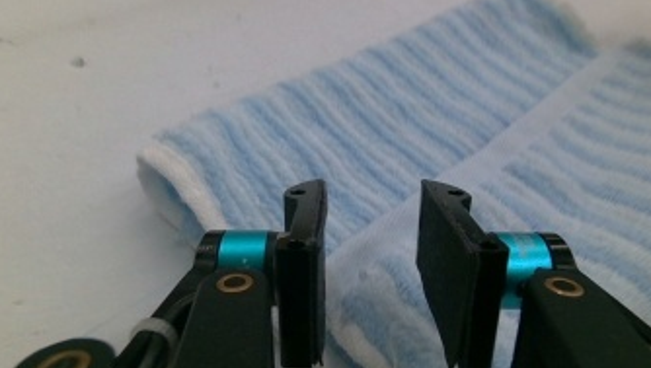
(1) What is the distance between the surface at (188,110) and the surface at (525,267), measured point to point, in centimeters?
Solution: It comes to 14.5 cm.
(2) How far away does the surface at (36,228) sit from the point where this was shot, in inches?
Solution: I'd say 5.1 in.
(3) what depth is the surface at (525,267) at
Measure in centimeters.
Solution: About 7.7 cm from the camera.
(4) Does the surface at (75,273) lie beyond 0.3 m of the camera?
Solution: nope
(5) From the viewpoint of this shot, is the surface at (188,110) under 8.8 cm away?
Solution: nope
